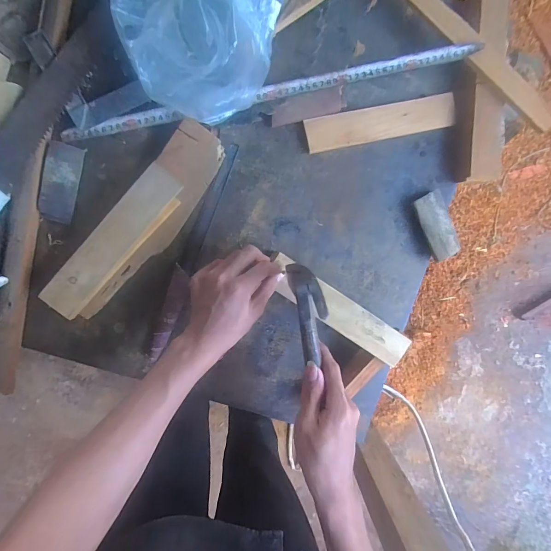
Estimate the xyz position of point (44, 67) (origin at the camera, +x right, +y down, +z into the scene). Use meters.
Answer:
(-0.298, -0.268, 0.425)

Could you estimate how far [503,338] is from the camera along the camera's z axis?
132.7cm

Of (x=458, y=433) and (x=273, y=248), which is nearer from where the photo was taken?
(x=273, y=248)

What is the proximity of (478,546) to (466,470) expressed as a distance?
0.353 meters

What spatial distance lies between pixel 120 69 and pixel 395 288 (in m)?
0.509

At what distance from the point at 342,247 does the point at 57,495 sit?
17.42 inches

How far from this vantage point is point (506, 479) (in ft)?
4.572

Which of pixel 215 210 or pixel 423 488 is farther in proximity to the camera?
pixel 423 488

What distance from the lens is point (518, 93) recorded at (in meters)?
0.465

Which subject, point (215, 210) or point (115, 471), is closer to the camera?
point (115, 471)

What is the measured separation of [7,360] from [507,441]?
1730mm

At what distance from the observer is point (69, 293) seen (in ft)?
1.395

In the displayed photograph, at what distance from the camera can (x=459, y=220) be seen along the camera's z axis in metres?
1.251

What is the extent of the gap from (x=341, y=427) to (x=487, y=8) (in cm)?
59.1

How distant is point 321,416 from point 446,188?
1.260 feet

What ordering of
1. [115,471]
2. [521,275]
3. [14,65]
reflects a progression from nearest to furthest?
[115,471] < [14,65] < [521,275]

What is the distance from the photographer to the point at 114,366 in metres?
0.493

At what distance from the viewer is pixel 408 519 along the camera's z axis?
75.1 centimetres

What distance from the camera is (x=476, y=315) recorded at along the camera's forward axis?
1.305 metres

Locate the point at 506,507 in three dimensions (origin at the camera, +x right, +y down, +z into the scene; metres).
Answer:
(0.980, 0.984, 1.400)

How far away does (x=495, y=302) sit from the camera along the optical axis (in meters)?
1.315

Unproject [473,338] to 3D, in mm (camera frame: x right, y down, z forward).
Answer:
(788, 250, 1312)

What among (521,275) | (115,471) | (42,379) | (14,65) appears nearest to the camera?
(115,471)
